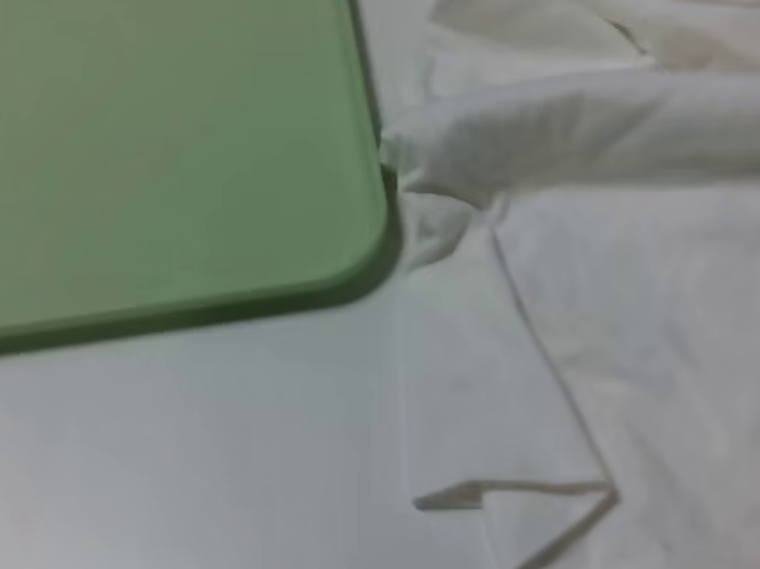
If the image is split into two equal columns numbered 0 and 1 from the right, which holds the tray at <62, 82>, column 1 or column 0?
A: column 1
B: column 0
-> A
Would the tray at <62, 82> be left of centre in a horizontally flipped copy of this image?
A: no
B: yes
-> A
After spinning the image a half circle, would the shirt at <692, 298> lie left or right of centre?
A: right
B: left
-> B
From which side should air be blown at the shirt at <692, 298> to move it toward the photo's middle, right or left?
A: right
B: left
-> A
